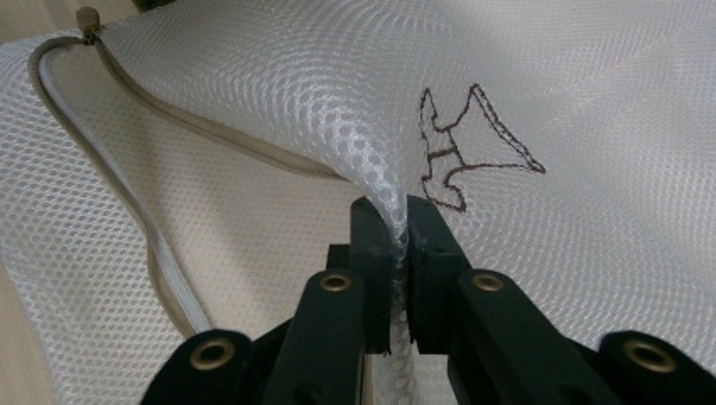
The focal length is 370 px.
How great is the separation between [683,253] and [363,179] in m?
0.212

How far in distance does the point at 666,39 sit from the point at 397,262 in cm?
28.7

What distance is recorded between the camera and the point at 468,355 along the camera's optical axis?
0.237 feet

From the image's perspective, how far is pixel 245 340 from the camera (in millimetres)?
61

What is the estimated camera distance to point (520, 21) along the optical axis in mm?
250

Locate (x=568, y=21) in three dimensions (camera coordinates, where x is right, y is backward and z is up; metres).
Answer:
(0.146, -0.252, 0.126)

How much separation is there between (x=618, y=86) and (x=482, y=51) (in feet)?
0.322

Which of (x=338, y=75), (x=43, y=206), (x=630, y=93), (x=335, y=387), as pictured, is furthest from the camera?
(x=630, y=93)

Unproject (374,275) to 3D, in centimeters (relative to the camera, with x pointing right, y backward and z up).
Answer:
(0.4, -8.1, -1.6)

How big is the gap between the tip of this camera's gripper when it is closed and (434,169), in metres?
0.104

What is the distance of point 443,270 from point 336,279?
0.074ft

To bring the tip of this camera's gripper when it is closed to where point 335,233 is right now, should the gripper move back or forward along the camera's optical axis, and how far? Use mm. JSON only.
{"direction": "forward", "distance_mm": 84}

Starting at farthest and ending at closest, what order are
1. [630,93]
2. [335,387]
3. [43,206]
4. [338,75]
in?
[630,93] > [43,206] > [338,75] > [335,387]

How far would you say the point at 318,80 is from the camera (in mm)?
119

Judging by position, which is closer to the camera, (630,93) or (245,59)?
(245,59)

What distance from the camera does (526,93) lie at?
0.238m

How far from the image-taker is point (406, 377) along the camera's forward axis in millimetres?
94

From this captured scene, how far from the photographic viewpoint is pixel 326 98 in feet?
0.368

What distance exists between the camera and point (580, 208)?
211 mm

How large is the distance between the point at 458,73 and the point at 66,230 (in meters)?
0.226

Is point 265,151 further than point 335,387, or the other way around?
point 265,151

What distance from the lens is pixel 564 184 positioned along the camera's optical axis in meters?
0.218

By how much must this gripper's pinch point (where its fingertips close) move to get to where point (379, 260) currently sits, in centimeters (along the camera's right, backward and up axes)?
(-0.4, 3.2, -0.6)

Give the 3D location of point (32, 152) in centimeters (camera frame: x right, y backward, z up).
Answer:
(-15.7, -17.6, 2.4)

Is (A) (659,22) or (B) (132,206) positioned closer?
(B) (132,206)

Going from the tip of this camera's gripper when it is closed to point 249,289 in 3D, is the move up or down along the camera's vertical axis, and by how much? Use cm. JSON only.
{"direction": "down", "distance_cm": 3.8}

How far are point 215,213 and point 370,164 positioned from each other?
0.424 feet
